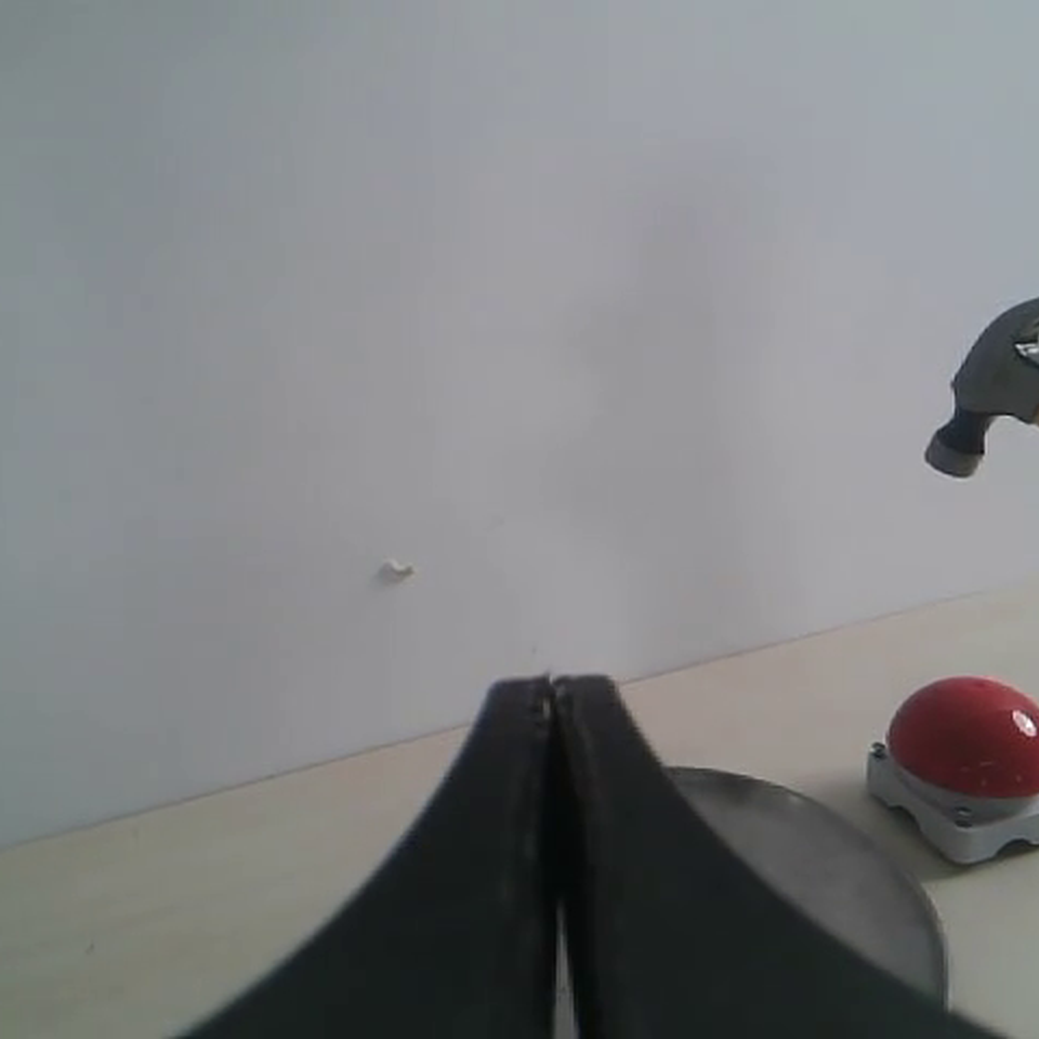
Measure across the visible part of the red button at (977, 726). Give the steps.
Real size ≈ 6.5 cm
Edges: (977, 678), (977, 795)
Apparent size = 795 - 678 = 117 px
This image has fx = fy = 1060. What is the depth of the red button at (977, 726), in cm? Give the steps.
Distance from the camera = focal length × real size / apparent size = 1060 × 6.5 / 117 = 58.9 cm
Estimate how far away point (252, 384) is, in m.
0.613
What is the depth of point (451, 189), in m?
0.616
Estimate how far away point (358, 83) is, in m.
0.582
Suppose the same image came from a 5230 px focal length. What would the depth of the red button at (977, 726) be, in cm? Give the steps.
Distance from the camera = focal length × real size / apparent size = 5230 × 6.5 / 117 = 290.6 cm
